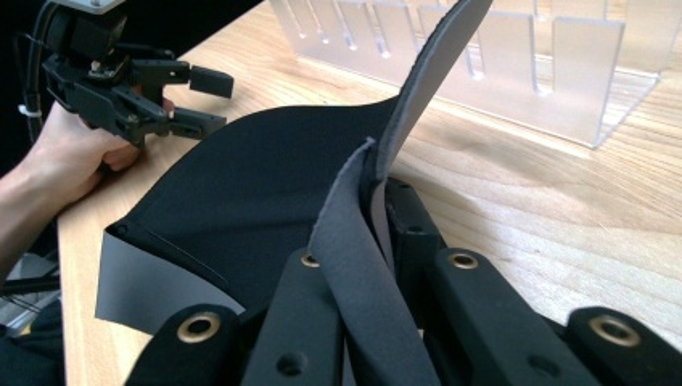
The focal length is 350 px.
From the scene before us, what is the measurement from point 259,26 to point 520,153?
0.411m

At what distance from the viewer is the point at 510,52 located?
17.1cm

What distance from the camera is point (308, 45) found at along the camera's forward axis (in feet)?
1.101

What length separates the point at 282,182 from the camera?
19.5 cm

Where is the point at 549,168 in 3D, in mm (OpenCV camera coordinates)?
(110, -13, 178)

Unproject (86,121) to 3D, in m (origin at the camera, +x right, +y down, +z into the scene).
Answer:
(-0.210, -0.060, 0.288)

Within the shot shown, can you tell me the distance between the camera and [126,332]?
0.208 meters

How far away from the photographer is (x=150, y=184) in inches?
12.25

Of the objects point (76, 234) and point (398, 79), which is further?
point (76, 234)

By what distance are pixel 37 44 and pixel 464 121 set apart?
0.317 m

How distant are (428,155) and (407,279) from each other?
5.72 inches

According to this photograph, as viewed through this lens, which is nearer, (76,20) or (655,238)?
(655,238)

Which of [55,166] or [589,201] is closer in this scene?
[589,201]

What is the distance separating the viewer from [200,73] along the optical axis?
13.36 inches

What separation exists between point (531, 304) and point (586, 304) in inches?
0.74

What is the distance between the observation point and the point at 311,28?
1.008 feet

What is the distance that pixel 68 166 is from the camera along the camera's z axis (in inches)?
11.96

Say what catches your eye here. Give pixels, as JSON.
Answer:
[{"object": "strap", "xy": [427, 73]}]
